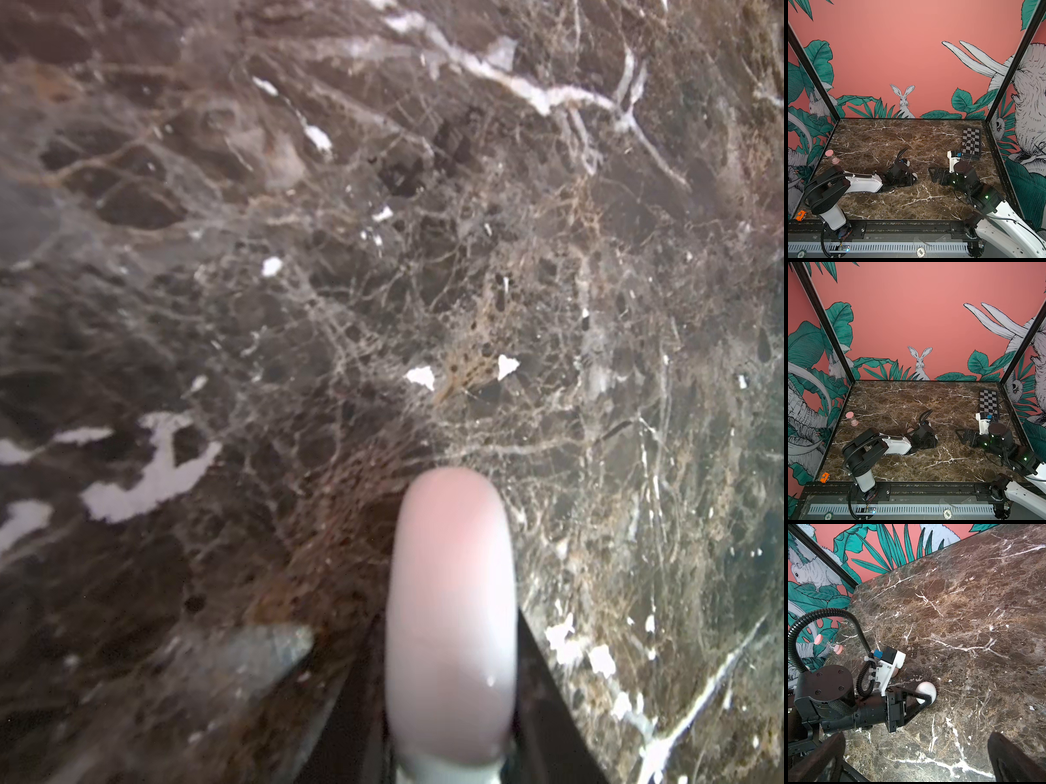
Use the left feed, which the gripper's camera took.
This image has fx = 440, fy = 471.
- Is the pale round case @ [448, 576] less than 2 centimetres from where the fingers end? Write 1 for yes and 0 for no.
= 0
